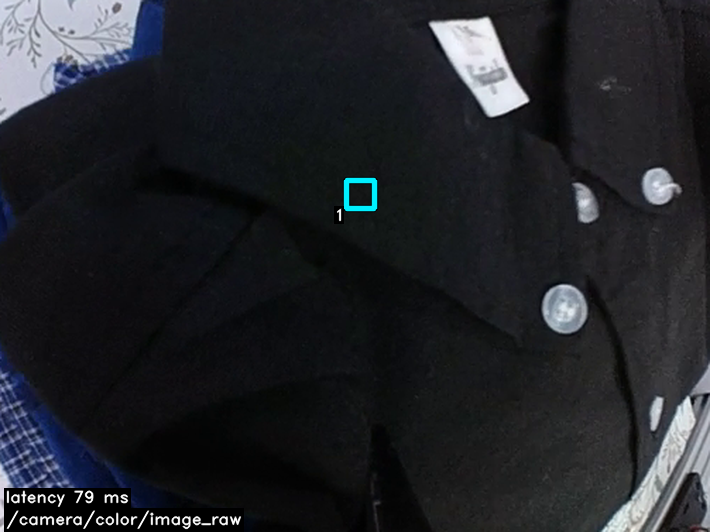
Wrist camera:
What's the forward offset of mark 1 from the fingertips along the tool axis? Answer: 2.1 centimeters forward.
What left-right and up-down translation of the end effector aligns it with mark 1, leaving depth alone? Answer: Jog 0.3 centimeters right and 4.9 centimeters up.
